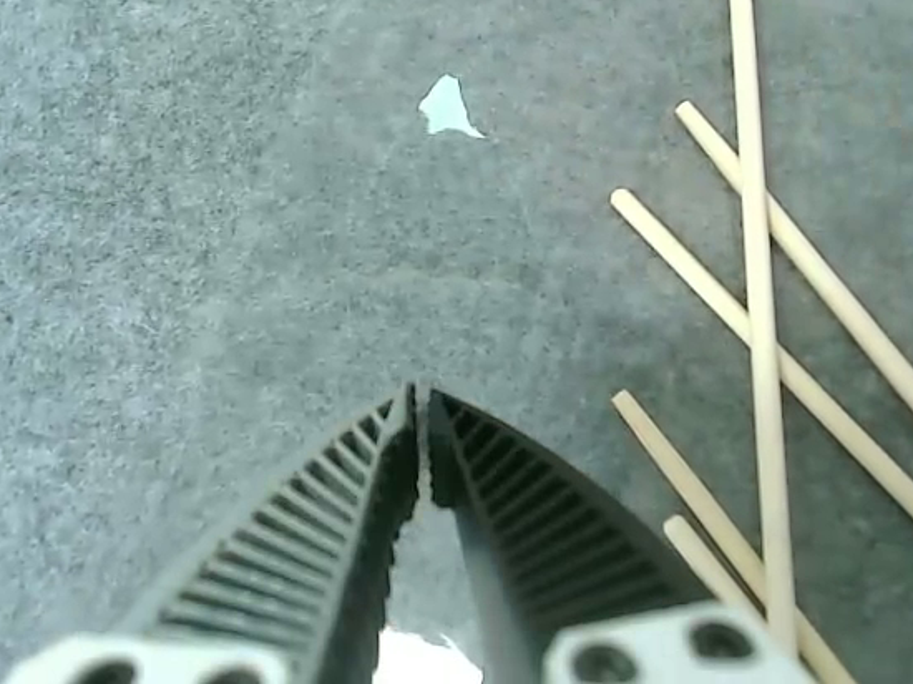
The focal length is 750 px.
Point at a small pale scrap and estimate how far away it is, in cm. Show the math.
Position in the image: (440, 107)
Endpoints: (427, 123), (464, 106)
Size in pixels = √((464 - 427)² + (123 - 106)²) = 41 px
Physical size ≈ 1.1 cm
Distance from the camera = focal length · physical size / size in pixels = 750 · 1.1 / 41 = 20.1 cm
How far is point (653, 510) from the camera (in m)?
0.163
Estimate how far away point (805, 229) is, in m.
0.173
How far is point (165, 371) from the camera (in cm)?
18.9
